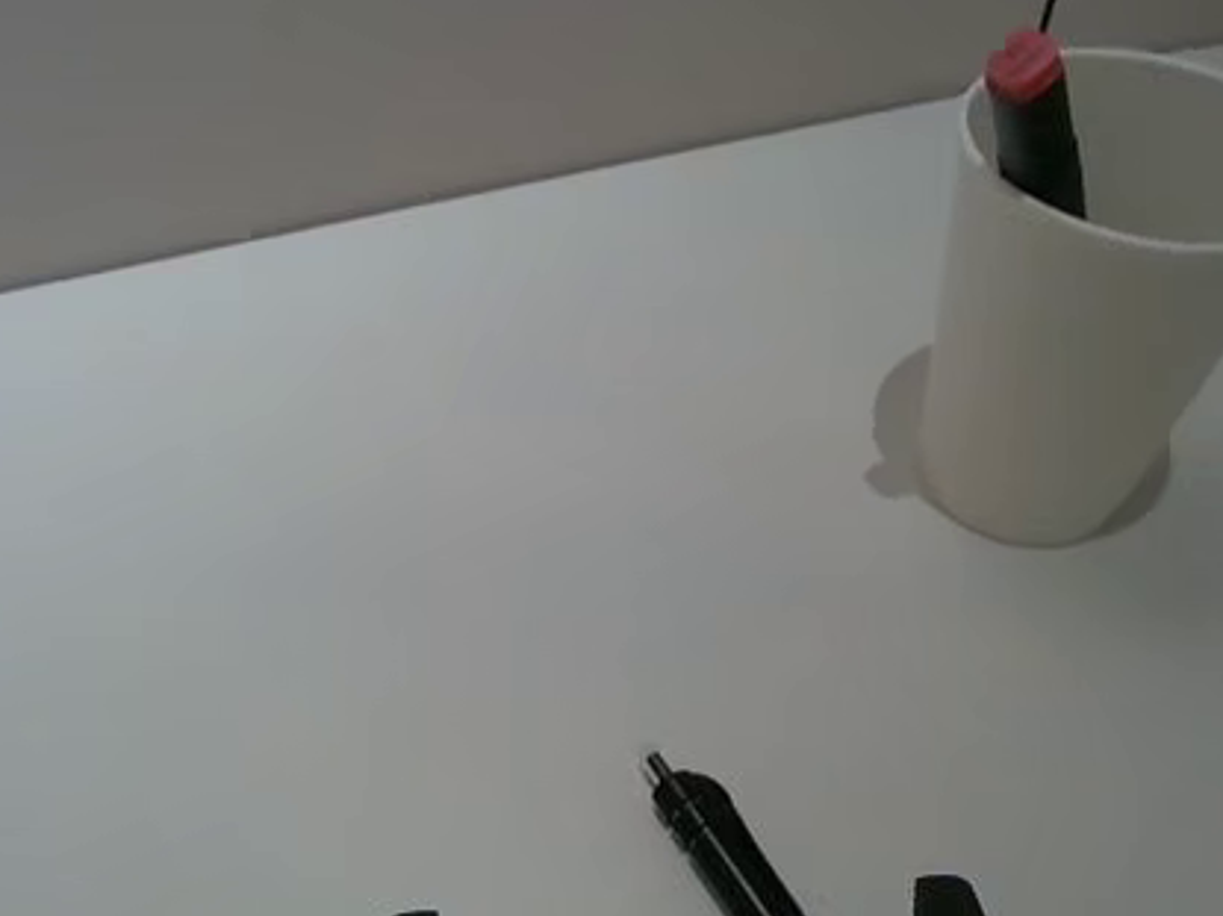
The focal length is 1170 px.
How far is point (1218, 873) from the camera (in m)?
0.283
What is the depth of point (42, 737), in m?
0.291
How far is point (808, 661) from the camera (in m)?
0.317
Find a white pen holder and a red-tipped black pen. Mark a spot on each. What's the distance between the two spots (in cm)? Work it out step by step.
White pen holder: pixel (1118, 307), depth ~ 26.2 cm
Red-tipped black pen: pixel (1044, 119), depth ~ 24.1 cm
Offset in the image plane ~ 4.2 cm
Depth offset = 26.2 - 24.1 = 2.1 cm
Straight-line distance = sqrt(offset in the image plane**2 + depth offset**2) = sqrt(4.2**2 + 2.1**2) = 4.7 cm
